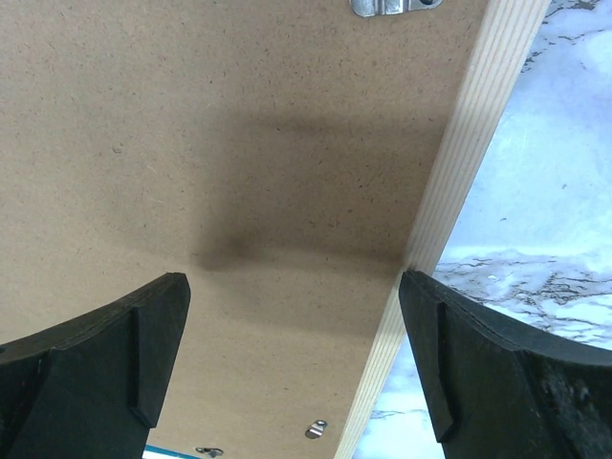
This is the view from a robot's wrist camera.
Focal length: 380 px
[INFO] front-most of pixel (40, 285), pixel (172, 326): pixel (172, 326)
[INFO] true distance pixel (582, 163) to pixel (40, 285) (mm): 254
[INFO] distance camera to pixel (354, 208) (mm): 146
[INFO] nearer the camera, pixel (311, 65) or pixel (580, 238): pixel (311, 65)
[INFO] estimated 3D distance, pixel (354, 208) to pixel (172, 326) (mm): 79
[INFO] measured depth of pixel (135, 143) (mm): 146
